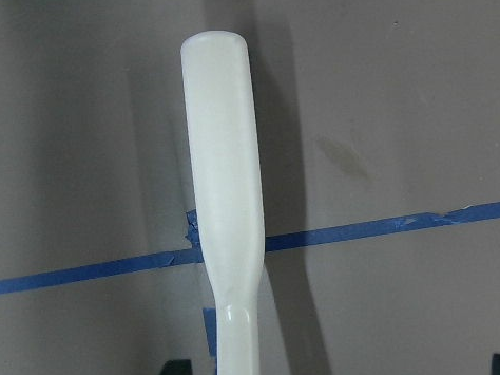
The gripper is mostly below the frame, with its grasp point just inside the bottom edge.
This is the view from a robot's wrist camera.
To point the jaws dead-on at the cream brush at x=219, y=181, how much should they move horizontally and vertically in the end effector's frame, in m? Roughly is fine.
0.06 m left, then 0.05 m up.

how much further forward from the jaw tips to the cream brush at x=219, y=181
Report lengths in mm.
113 mm.

